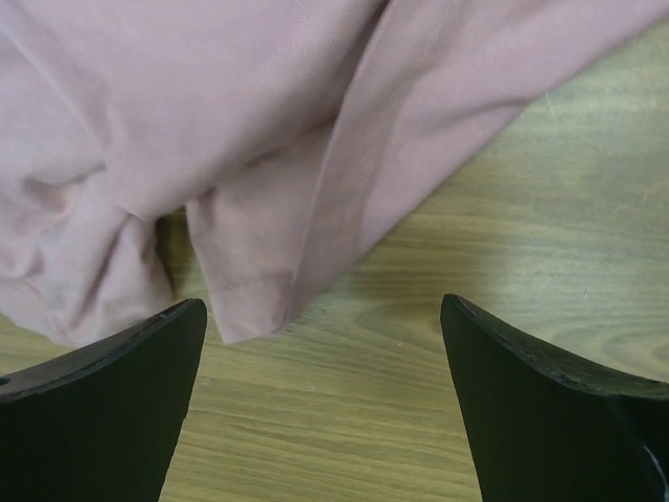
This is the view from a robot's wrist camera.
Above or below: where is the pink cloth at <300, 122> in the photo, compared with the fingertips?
Above.
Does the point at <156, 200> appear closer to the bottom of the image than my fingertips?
No.
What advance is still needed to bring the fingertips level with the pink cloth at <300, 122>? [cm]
Approximately 6.3 centimeters.
